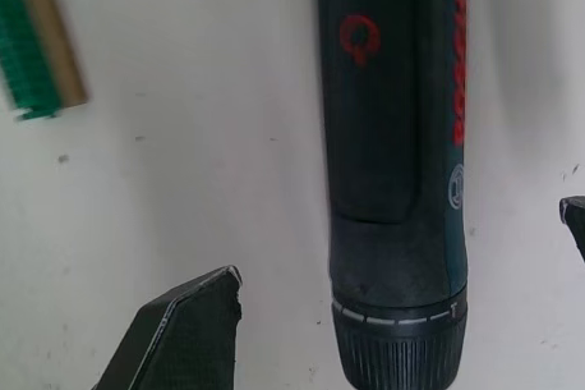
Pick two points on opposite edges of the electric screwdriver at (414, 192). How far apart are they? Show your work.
Actual size ≈ 2.7 cm
Opposite edges: (330, 192), (463, 192)
Size in pixels = 463 - 330 = 133 px
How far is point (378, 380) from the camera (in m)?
0.107
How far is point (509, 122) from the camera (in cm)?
11.9
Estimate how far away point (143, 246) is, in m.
0.156
